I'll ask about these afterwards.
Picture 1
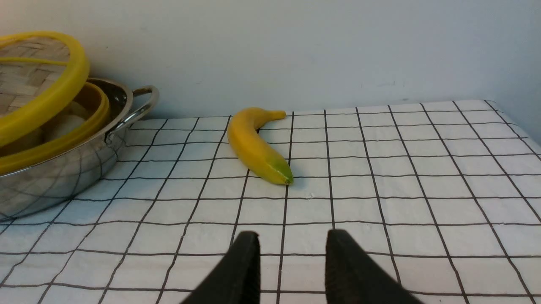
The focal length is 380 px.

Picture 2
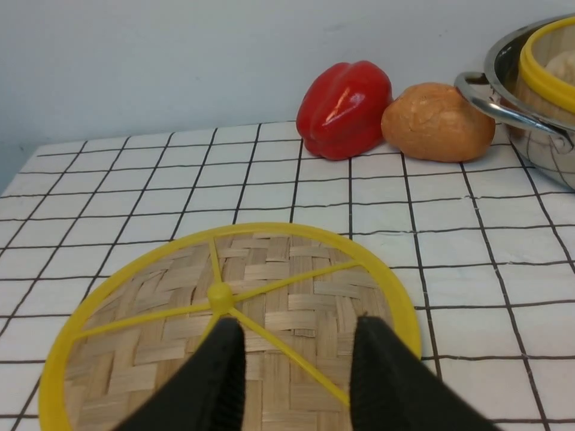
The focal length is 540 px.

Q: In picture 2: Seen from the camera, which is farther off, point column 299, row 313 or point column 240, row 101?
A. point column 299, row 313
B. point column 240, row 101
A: B. point column 240, row 101
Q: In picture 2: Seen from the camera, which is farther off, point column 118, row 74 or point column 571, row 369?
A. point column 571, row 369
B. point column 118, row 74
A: B. point column 118, row 74
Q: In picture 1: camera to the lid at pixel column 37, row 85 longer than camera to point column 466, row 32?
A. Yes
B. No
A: B. No
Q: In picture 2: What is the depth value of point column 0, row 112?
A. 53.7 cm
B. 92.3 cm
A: A. 53.7 cm
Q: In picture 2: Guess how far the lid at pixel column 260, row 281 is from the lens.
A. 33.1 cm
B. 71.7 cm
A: A. 33.1 cm
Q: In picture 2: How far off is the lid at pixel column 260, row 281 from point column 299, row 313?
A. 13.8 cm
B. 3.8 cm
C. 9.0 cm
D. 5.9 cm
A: B. 3.8 cm
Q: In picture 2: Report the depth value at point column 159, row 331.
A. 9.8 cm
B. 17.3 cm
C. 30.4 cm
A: C. 30.4 cm
